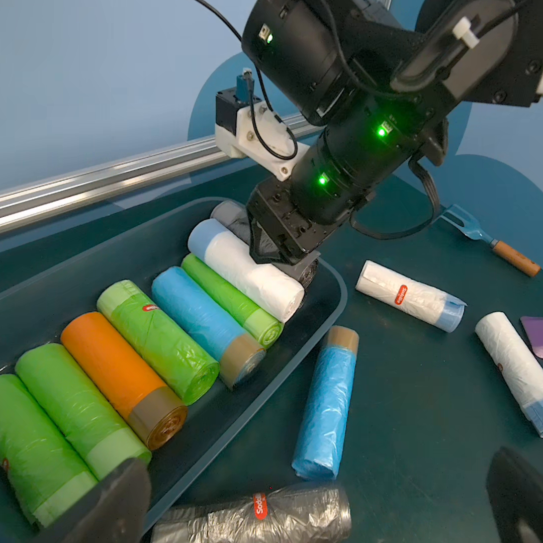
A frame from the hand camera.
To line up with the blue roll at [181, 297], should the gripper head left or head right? left
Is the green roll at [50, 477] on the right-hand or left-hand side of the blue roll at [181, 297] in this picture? left
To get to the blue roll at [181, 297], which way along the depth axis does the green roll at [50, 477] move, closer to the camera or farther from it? farther
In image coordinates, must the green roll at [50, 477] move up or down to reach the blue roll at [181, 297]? up
